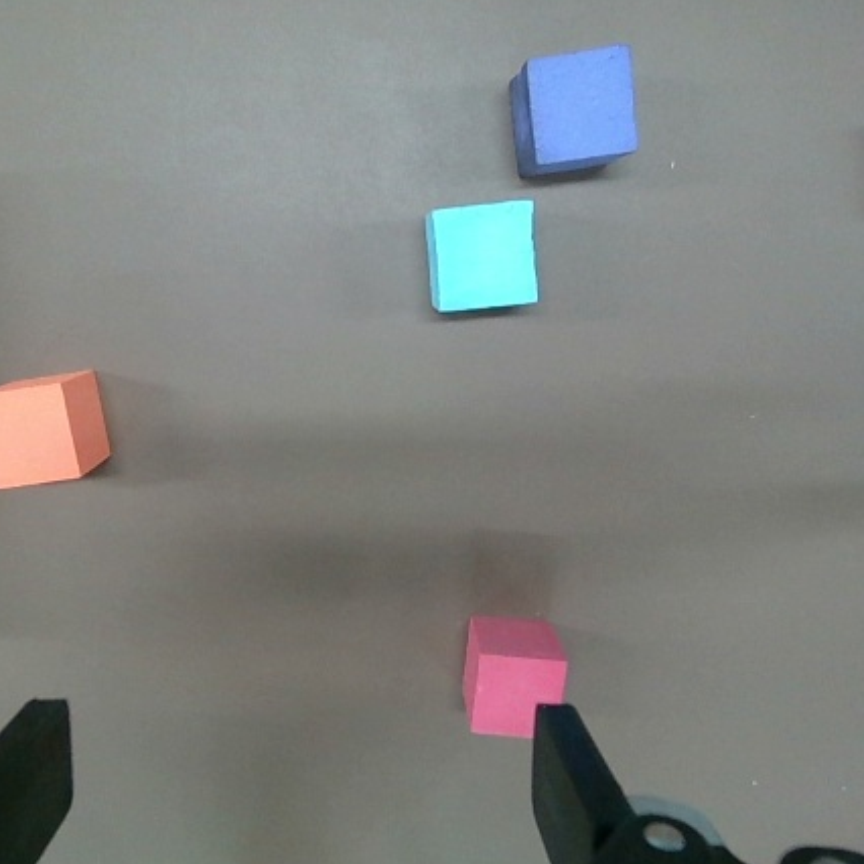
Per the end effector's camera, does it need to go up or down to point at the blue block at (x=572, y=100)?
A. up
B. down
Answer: A
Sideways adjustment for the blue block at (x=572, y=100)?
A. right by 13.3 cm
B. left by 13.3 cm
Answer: A
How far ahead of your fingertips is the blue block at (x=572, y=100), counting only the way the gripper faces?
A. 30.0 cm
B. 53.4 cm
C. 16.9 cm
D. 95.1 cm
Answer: A
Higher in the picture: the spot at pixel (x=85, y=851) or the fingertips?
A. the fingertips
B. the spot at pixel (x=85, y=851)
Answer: A
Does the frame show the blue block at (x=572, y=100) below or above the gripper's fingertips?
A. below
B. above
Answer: B
